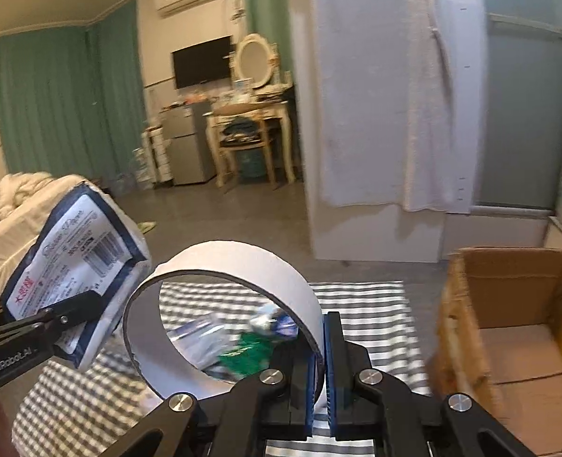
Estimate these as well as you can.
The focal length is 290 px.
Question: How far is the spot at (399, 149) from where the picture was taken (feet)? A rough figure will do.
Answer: 3 ft

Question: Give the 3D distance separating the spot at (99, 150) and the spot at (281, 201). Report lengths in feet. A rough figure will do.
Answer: 10 ft

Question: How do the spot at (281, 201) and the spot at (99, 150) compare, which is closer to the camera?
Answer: the spot at (281, 201)

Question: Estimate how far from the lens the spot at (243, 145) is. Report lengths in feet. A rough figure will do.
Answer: 7 ft

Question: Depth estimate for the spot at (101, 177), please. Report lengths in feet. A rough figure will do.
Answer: 12 ft

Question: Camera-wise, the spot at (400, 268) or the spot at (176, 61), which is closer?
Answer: the spot at (400, 268)

